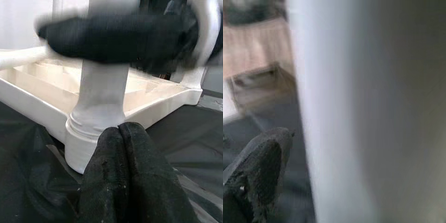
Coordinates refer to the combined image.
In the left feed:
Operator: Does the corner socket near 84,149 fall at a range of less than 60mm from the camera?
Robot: No
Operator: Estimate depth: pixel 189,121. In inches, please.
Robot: Roughly 12.7in
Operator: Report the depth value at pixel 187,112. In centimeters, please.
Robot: Roughly 37.1cm
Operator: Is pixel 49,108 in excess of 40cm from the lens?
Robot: No
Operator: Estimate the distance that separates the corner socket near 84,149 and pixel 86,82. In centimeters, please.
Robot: Roughly 5.4cm
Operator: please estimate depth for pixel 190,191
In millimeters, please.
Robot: Roughly 162mm
